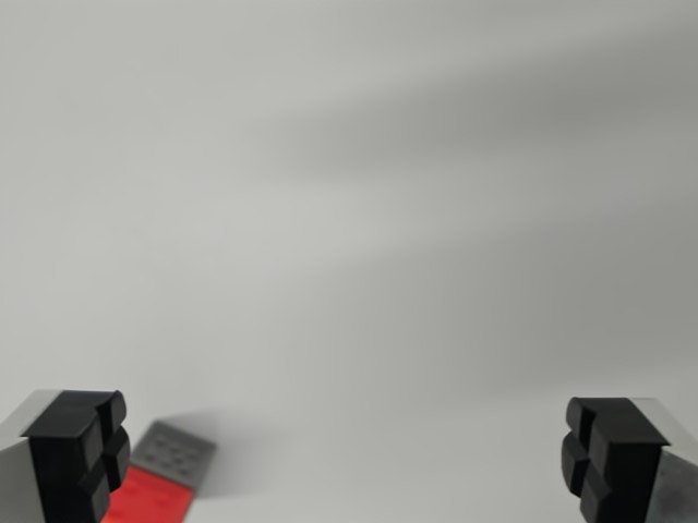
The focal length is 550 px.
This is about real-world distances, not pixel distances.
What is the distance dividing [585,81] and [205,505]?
1.397 feet

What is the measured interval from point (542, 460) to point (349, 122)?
0.297m

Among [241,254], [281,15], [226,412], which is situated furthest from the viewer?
[226,412]

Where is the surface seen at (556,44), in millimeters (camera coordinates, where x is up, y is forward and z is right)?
(145, 369, 132)

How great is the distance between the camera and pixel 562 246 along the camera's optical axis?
397mm

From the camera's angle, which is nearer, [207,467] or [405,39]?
[405,39]

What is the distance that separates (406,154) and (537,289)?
0.137 m

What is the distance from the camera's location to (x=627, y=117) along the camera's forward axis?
37.8 centimetres

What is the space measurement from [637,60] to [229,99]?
0.902 feet

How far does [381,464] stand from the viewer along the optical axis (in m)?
0.436

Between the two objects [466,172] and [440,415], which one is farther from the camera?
[440,415]

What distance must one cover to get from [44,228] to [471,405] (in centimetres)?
34.2

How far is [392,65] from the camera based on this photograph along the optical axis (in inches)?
14.71

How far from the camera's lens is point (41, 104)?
384 millimetres

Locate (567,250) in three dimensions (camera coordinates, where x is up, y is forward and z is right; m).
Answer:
(0.010, 0.398, 0.150)

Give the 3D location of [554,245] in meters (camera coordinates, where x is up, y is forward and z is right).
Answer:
(0.013, 0.398, 0.141)

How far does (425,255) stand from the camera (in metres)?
0.401

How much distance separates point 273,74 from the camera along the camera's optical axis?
37.6cm

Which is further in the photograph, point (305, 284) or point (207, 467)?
point (207, 467)

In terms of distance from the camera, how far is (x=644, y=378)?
41.7 cm

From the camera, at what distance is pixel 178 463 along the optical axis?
1.314ft

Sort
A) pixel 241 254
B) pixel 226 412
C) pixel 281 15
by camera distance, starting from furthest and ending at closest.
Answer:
pixel 226 412 → pixel 241 254 → pixel 281 15

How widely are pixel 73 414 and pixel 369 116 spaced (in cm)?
31.7
